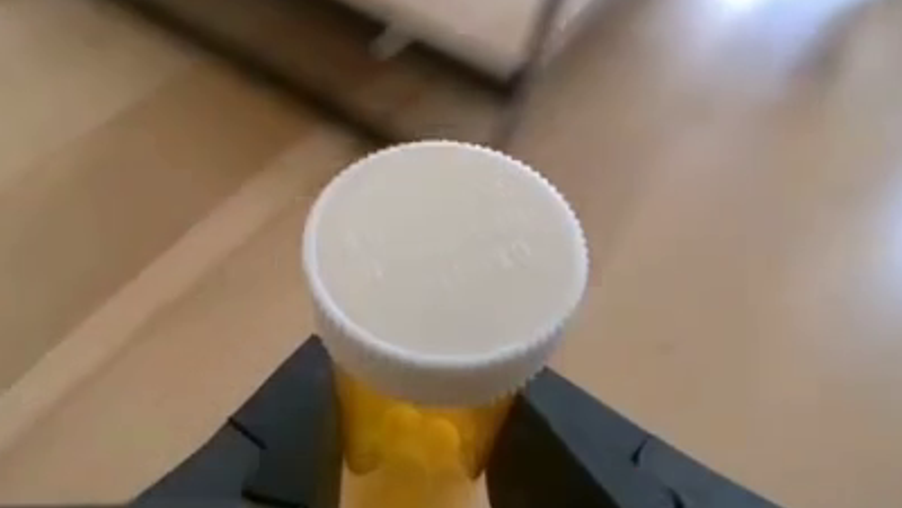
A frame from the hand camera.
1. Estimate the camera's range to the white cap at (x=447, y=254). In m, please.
0.071 metres
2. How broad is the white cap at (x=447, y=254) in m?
0.027 metres
